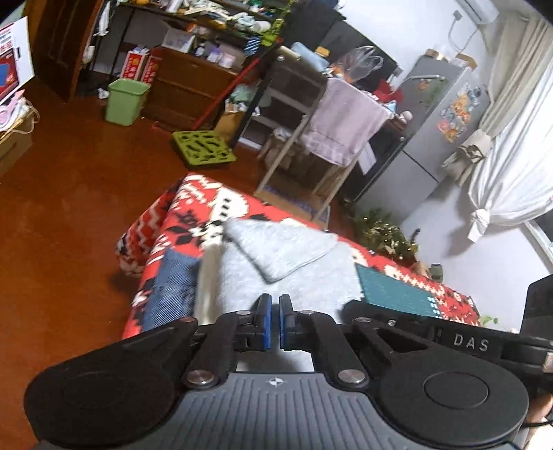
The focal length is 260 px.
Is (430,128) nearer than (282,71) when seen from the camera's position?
No

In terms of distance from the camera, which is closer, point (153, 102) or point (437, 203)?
point (153, 102)

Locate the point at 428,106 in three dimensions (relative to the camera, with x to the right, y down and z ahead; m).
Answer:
(1.011, -0.882, 1.295)

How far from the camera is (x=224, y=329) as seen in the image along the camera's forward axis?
0.088 metres

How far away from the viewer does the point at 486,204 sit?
122.5 cm

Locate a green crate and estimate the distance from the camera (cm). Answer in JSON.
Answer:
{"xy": [204, 149], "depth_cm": 146.3}

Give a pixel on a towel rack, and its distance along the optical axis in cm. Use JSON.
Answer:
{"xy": [287, 146], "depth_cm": 120.0}

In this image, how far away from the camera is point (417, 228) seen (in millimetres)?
1839

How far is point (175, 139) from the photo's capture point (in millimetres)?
1386

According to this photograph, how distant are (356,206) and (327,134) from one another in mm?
846

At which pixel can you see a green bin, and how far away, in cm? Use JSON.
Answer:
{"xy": [126, 100], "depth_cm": 115.9}

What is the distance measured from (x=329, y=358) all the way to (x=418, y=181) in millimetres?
2053

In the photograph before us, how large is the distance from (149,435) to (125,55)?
216.3 centimetres

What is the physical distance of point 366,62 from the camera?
1.433 metres

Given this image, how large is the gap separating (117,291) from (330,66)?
1.745 meters

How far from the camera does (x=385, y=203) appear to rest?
1.851 metres

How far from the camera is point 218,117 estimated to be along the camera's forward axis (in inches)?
58.86

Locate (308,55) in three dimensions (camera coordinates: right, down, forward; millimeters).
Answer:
(209, -1150, 1287)

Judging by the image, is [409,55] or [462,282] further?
[409,55]

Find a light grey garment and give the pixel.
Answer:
[294,256]

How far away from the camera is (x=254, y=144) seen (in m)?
1.806

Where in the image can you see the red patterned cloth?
[194,204]
